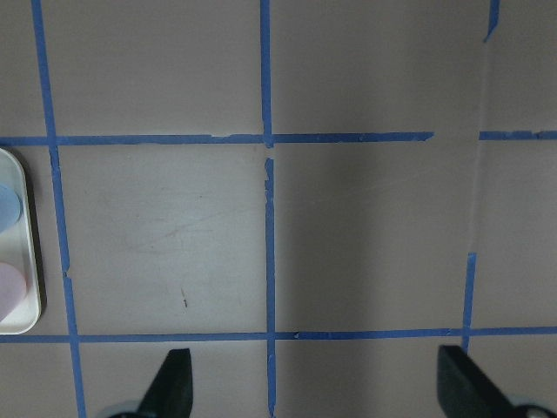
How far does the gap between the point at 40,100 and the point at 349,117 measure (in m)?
0.34

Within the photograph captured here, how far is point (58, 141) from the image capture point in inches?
17.49

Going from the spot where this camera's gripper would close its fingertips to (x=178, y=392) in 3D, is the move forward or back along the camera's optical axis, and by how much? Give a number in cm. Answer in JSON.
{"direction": "back", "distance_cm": 3.2}

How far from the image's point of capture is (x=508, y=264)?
0.48 m

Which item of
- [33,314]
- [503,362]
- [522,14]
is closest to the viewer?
[522,14]

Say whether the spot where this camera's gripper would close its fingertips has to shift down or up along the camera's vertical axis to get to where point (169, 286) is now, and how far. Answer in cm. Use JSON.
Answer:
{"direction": "down", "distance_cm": 3.2}

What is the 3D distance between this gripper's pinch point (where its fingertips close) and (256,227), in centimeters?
31.1

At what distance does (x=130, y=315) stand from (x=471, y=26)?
0.50 m

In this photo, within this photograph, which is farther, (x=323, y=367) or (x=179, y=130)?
(x=323, y=367)

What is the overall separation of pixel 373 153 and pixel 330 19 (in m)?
0.15

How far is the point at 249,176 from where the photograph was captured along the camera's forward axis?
45.5 cm

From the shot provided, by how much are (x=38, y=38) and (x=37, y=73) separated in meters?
0.04

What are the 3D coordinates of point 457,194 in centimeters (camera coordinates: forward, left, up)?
(46.3, -20.2, 1.8)

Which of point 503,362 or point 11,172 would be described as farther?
point 503,362

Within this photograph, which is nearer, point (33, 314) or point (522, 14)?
point (522, 14)

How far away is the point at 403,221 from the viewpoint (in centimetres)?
46.8

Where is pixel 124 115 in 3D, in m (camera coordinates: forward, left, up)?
(0.440, 0.170, 0.104)

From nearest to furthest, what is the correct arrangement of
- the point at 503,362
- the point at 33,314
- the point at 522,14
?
1. the point at 522,14
2. the point at 33,314
3. the point at 503,362

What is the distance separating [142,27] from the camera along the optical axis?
16.67 inches

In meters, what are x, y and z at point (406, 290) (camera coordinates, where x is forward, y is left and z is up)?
(0.485, -0.151, -0.096)

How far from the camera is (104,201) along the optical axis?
458 mm

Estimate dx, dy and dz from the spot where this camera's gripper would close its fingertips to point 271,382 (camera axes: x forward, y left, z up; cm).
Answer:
(34.4, 2.5, -15.8)

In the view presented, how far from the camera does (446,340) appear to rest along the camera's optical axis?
49.8 centimetres

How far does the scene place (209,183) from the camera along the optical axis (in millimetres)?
456

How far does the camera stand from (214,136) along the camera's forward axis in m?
0.45

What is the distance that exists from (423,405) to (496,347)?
117mm

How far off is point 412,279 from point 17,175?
46.5 centimetres
